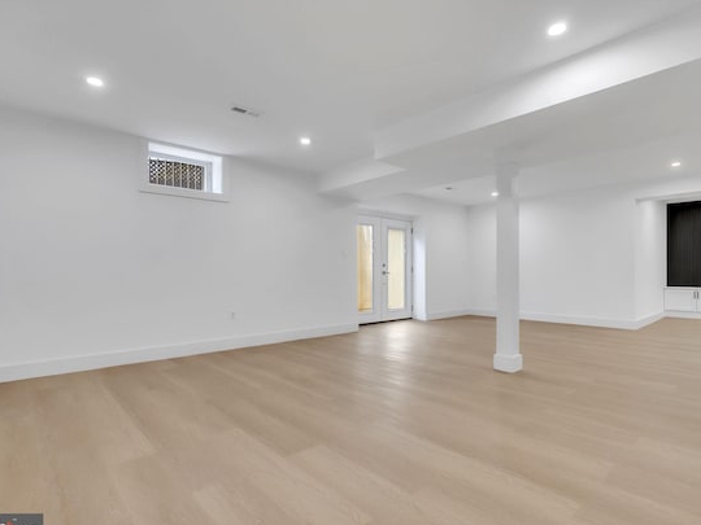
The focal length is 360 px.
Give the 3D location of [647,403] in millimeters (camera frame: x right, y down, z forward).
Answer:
(2529, 1204, 2933)

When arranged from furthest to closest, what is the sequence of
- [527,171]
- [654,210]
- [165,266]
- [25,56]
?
[654,210] → [527,171] → [165,266] → [25,56]

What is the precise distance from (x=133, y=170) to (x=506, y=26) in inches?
175

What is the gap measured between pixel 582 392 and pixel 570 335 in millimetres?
3298

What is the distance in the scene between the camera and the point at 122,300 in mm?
4591

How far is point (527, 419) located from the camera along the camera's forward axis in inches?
106

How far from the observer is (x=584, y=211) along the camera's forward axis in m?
7.27

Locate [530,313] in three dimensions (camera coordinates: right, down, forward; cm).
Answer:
(413, 116, 805)

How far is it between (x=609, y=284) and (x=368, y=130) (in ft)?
19.1

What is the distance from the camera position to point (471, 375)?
389 centimetres

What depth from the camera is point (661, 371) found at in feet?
12.6

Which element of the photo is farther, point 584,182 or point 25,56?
point 584,182

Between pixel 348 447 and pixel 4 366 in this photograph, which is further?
pixel 4 366

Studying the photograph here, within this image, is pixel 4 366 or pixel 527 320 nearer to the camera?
pixel 4 366

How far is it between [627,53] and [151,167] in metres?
5.26

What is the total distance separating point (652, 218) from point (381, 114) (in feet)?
22.8

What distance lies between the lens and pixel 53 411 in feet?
10.1

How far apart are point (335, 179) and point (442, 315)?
4.42 m

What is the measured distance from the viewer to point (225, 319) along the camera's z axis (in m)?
5.42

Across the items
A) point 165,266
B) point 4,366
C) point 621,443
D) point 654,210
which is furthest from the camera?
point 654,210

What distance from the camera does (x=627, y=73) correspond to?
244 centimetres

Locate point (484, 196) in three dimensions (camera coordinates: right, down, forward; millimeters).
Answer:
(3068, -1497, 8070)

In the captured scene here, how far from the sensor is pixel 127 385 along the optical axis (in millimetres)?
3743
